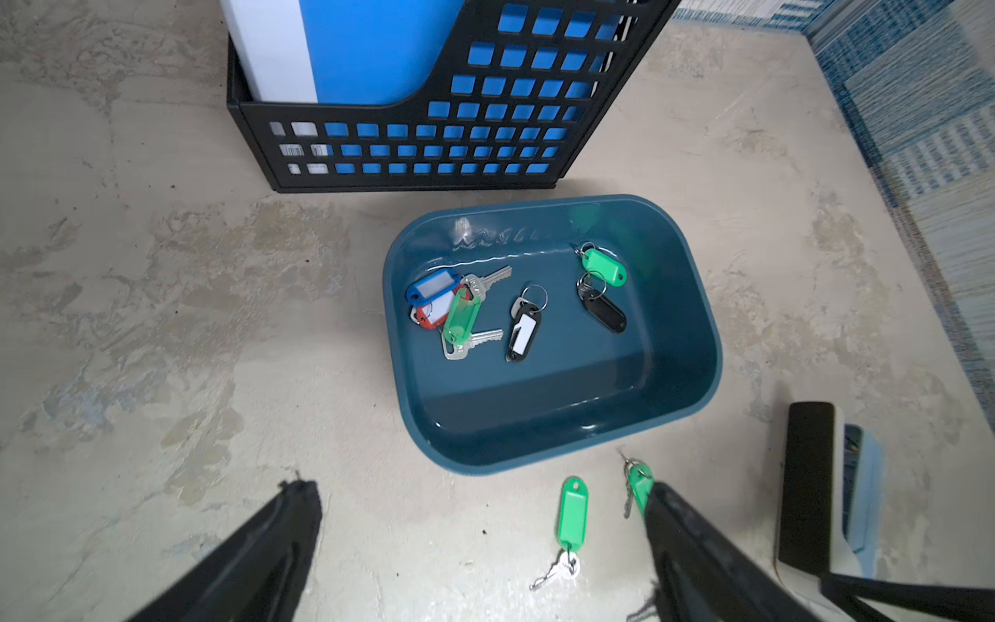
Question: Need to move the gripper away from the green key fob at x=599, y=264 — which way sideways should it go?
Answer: left

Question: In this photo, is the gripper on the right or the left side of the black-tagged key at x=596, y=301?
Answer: left

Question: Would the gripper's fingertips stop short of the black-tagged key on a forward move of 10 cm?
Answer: Yes.

